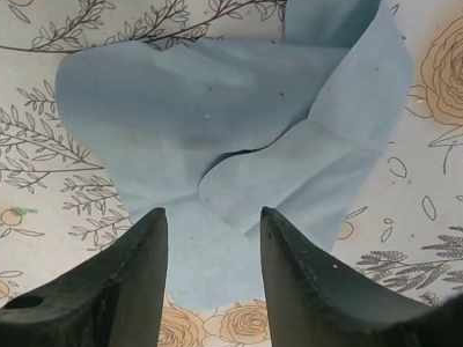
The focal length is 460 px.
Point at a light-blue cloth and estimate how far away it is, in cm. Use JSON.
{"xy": [213, 130], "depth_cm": 15.9}
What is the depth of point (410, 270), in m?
0.195
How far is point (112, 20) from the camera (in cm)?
14.2
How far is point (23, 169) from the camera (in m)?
0.169
